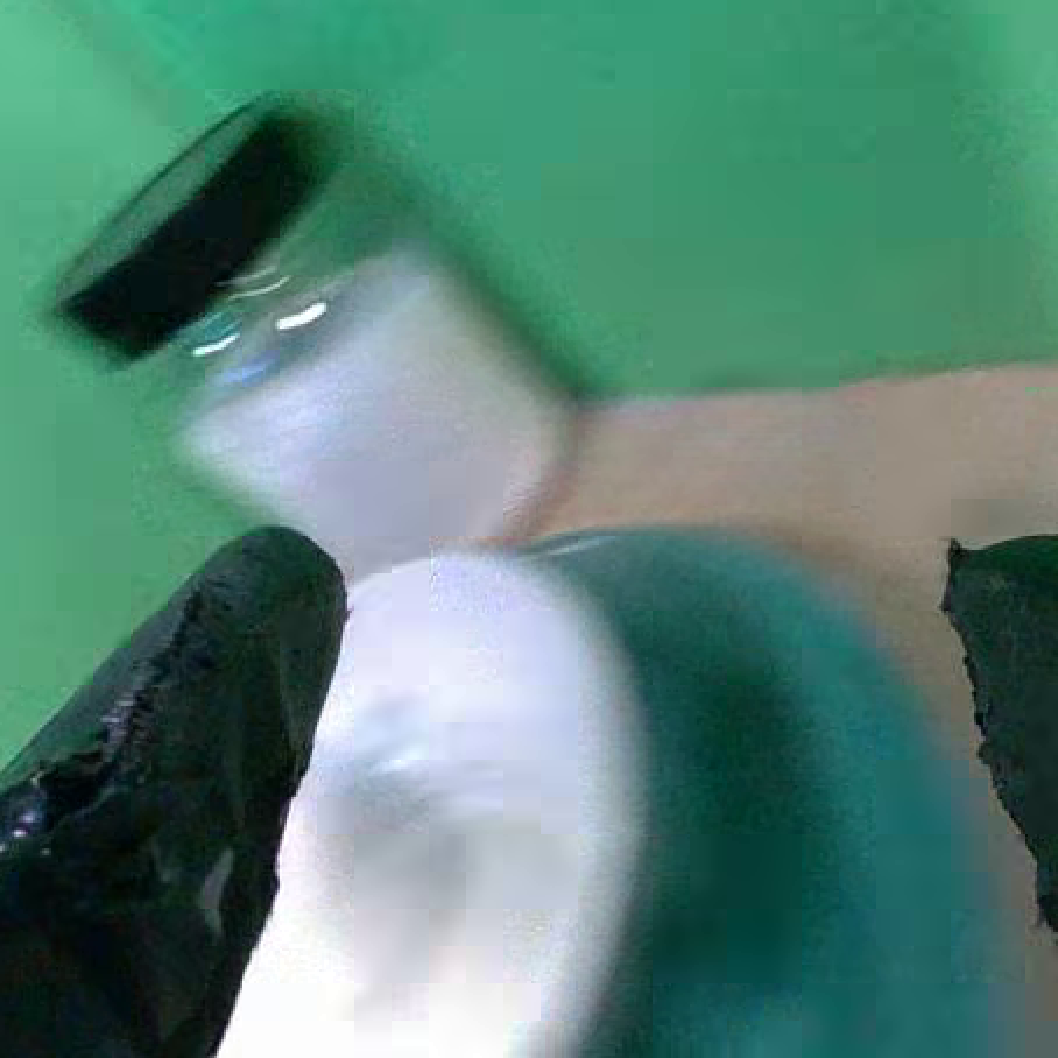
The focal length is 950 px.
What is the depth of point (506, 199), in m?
0.291
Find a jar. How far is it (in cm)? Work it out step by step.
Position in the image: (357, 395)
Opposite edges: (199, 468), (449, 251)
Size in pixels = √((449 − 199)² + (468 − 251)²) = 331 px
Physical size ≈ 11.0 cm
Depth = focal length × physical size ÷ size in pixels = 950 × 11.0 ÷ 331 = 31.6 cm
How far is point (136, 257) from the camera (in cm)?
25.8
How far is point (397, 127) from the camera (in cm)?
29.0
